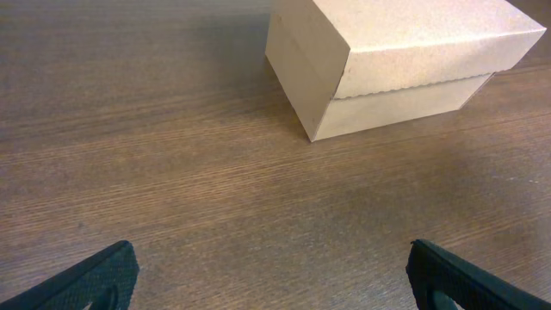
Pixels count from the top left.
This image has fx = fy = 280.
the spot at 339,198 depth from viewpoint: 23.1 centimetres
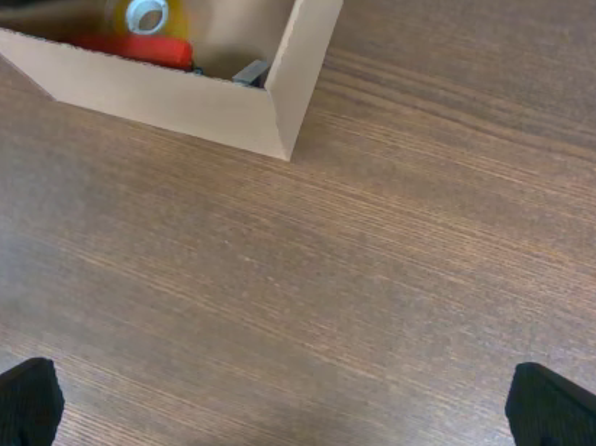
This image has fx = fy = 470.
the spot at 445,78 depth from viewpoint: 33.3 centimetres
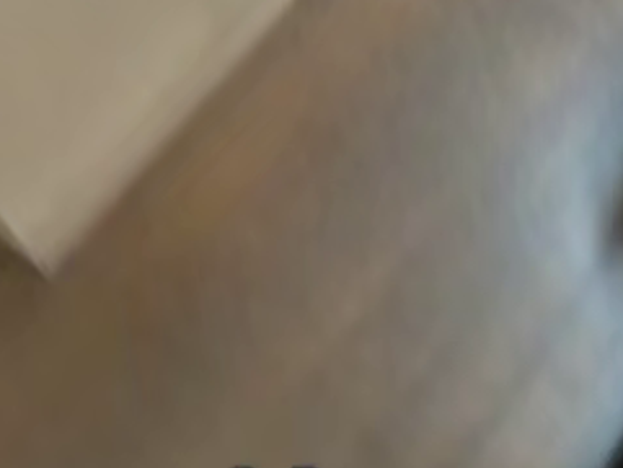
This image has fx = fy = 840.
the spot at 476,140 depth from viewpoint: 44.4 centimetres
